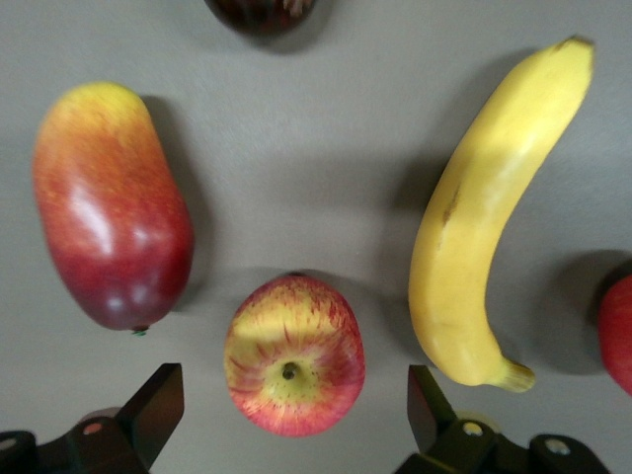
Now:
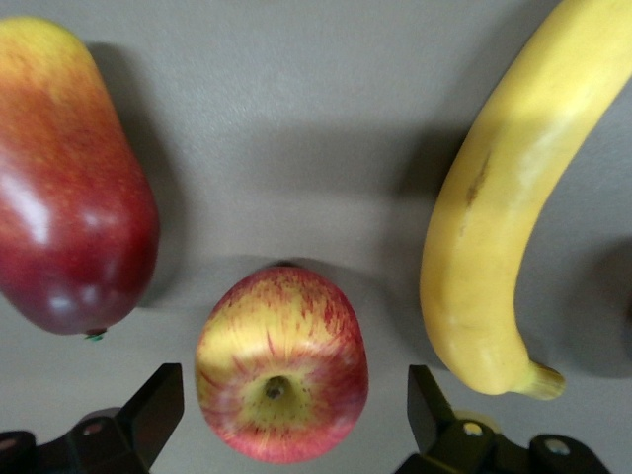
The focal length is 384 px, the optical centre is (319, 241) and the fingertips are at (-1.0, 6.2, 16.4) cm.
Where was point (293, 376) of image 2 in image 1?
[304, 361]
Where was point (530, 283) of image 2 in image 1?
[502, 291]
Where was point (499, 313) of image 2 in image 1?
[472, 314]
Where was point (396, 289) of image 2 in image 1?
[389, 295]
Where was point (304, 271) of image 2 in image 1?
[312, 279]
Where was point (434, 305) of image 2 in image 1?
[420, 307]
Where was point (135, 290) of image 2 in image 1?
[174, 295]
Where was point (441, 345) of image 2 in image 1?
[426, 341]
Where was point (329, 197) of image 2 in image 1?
[332, 219]
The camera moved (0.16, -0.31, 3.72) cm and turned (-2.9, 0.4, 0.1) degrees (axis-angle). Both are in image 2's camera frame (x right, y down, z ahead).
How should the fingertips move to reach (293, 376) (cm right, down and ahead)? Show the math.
Match in image 1: (304, 361)
Lens distortion: small
Corrected for the turn = (304, 361) rotated by (2.9, -0.4, -0.1) degrees = (302, 340)
Parallax in y = 340 - 376 = -36 px
Pixels from centre = 340 - 241 = 99 px
Depth = (focal length · move down - pixels from centre · move ahead) / parallax = (384 · (-0.31) - 99 · 3.72) / (-36) = (-119.04 - 368.28) / (-36) = -487.32 / (-36) = 13.5 cm
Right of the camera = (x - centre x) · depth / focal length = (293 - 319) · 13.5 / 384 = -0.9 cm
Down from the camera = (y - centre y) · depth / focal length = (376 - 241) · 13.5 / 384 = 4.7 cm
From the fingertips = (right, down, depth) - fingertips = (-0.9, 4.7, 13.5) - (-1.0, 6.2, 16.4) = (0.1, -1.5, -2.9) cm
If I closed now, would that point be between the fingertips? maybe
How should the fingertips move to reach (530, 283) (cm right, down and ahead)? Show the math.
Match in image 1: (502, 291)
Lens distortion: small
Corrected for the turn = (502, 291) rotated by (2.9, -0.4, -0.1) degrees = (498, 271)
Parallax in x = 498 - 530 = -32 px
Pixels from centre = 498 - 319 = 179 px
Depth = (focal length · move right - pixels from centre · move ahead) / parallax = (384 · 0.16 - 179 · 3.72) / (-32) = (61.44 - 665.88) / (-32) = -604.44 / (-32) = 18.9 cm
Right of the camera = (x - centre x) · depth / focal length = (530 - 319) · 18.9 / 384 = 10.4 cm
Down from the camera = (y - centre y) · depth / focal length = (283 - 241) · 18.9 / 384 = 2.1 cm
From the fingertips = (right, down, depth) - fingertips = (10.4, 2.1, 18.9) - (-1.0, 6.2, 16.4) = (11.4, -4.1, 2.5) cm
If I closed now, would that point be between the fingertips? no
